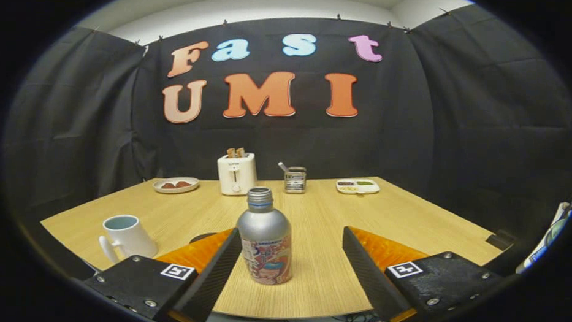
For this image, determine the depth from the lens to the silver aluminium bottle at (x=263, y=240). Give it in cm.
15.6
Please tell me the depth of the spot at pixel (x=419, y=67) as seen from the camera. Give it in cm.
72.7
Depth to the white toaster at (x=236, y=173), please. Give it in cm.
62.6
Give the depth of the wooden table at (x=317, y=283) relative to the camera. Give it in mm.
184
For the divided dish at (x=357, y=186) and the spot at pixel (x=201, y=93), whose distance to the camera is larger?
spot at pixel (x=201, y=93)
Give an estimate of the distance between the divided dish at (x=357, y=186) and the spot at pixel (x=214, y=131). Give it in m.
0.725
